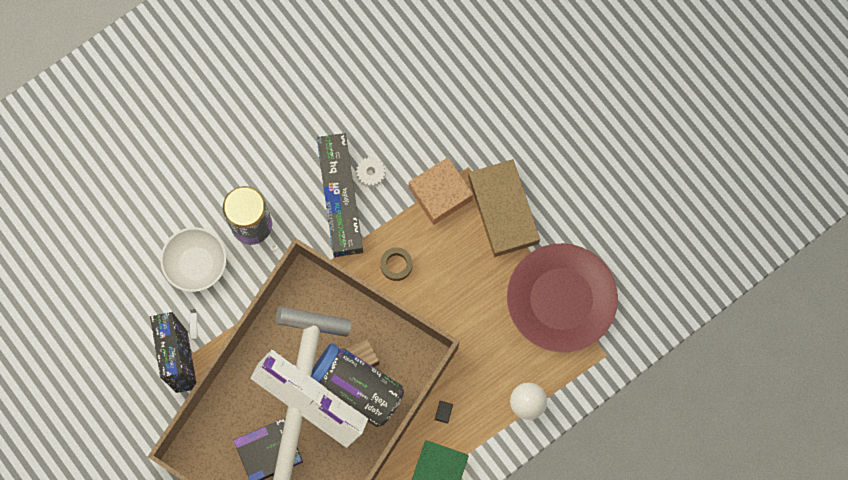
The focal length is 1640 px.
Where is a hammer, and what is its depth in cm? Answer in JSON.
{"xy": [306, 367], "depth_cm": 243.7}
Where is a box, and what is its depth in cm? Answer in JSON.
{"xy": [440, 191], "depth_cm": 257.8}
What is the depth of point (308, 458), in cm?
252.1
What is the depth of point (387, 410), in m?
2.449
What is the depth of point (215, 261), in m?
2.586
